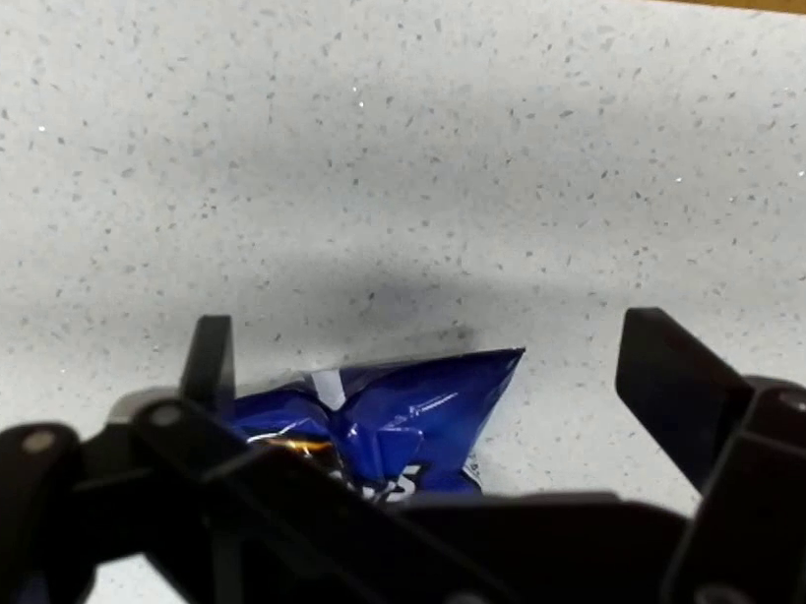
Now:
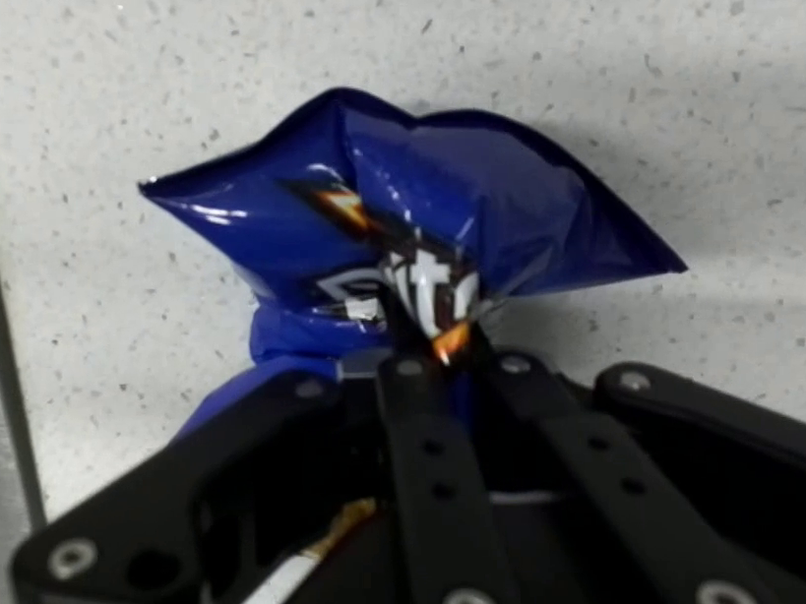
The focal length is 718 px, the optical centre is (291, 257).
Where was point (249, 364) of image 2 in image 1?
hidden
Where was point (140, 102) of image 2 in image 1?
[74, 377]
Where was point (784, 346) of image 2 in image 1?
hidden
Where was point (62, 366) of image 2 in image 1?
out of view
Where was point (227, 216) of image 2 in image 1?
hidden
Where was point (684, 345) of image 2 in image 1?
hidden
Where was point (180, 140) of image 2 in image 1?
[103, 401]
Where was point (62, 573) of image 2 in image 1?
on the gripper
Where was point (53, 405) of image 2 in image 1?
out of view
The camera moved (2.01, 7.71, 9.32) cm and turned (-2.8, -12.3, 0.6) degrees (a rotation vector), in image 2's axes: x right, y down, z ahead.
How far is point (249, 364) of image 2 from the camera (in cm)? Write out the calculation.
In image 1: hidden, so can't triangulate
Depth ≈ 23.5 cm
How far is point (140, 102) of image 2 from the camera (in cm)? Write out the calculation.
In image 1: (74, 377)
Lens distortion: small
Corrected for the turn = (74, 377) rotated by (2.8, 12.3, -0.6) degrees = (236, 338)
Disparity in y = 338 − 102 = 236 px
Pixels from centre = 338 − 257 = 81 px
Depth = (focal length × move down − pixels from centre × move ahead) ÷ disparity = (718 × 7.71 − 81 × 9.32) ÷ 236 = (5535.78 − 754.92) ÷ 236 = 4780.86 ÷ 236 = 20.3 cm
